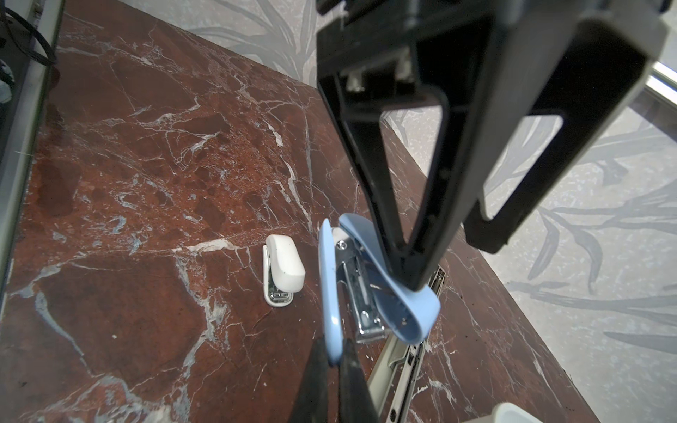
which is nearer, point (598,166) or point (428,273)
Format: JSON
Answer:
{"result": "point (428,273)"}
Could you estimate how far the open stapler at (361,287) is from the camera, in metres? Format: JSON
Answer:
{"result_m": 0.10}
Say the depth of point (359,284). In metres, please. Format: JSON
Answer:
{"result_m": 0.10}
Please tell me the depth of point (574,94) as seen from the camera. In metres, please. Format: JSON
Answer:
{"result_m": 0.09}
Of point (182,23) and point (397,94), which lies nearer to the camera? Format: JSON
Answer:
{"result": "point (397,94)"}
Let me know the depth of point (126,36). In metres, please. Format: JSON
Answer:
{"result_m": 0.31}
